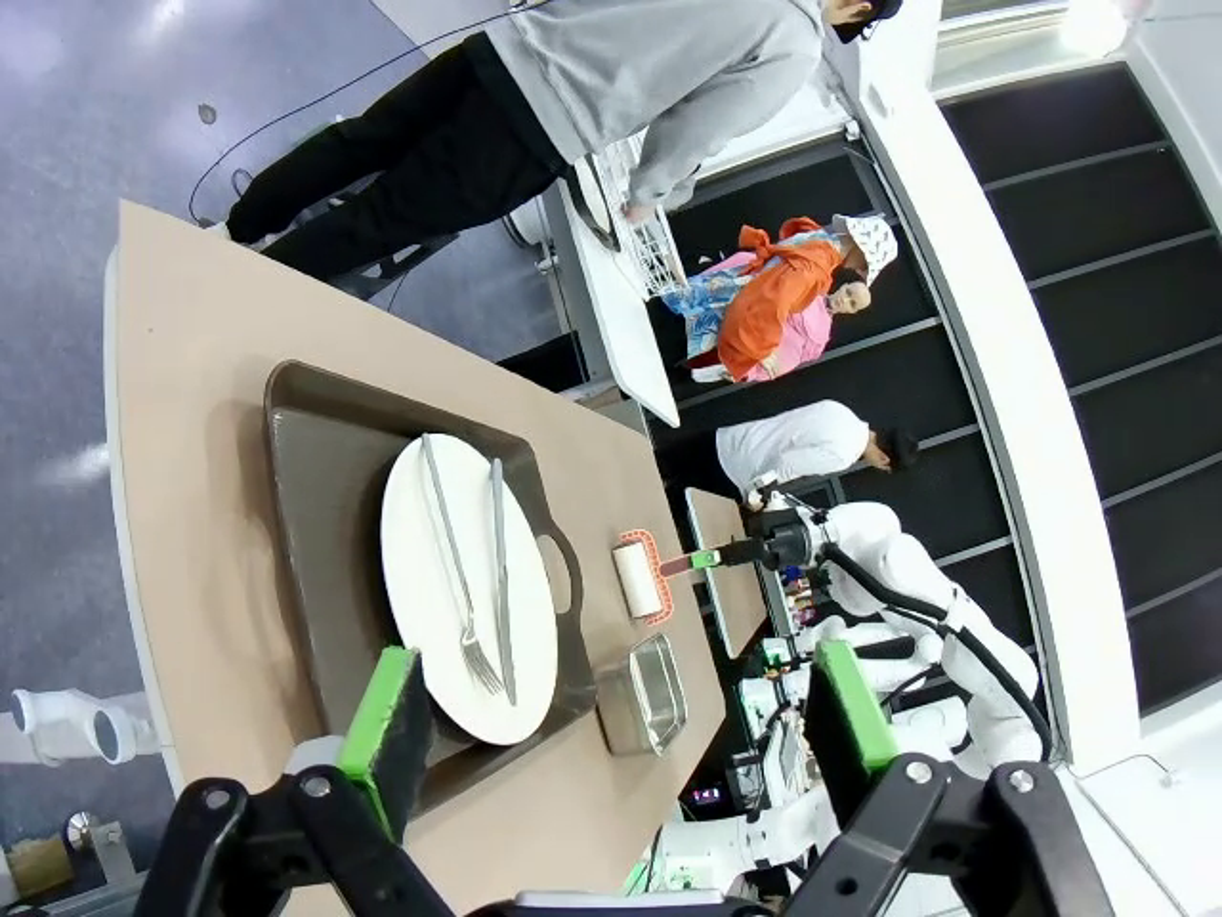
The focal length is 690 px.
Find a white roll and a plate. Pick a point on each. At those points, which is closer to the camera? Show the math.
White roll: pixel (634, 568), depth ≈ 95.8 cm
Plate: pixel (417, 568), depth ≈ 47.6 cm
Comparison: 47.6 < 95.8
Closer to the camera: plate
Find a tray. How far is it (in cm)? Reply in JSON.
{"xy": [337, 430], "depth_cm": 45.8}
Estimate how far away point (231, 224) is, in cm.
140.7
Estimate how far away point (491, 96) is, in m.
1.105
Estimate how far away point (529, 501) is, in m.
0.702
